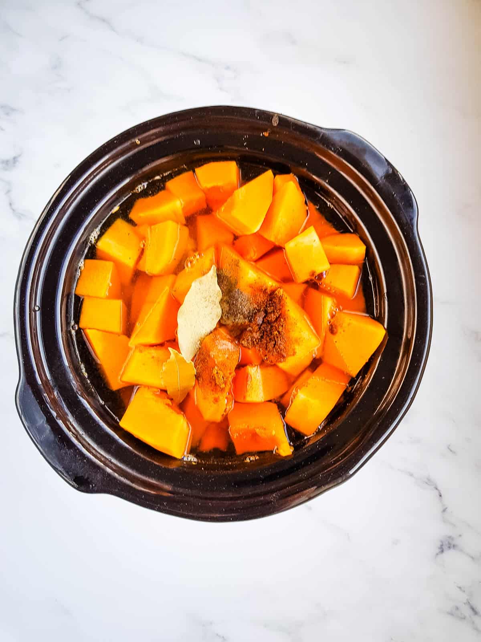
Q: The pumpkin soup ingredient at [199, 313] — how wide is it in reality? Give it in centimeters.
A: 2.5 centimeters
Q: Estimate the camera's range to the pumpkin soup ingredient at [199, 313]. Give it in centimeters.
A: Depth: 41.2 centimeters.
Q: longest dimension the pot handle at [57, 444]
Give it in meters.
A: That's around 0.083 meters.
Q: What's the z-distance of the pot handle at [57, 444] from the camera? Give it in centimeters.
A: 42.3 centimeters.
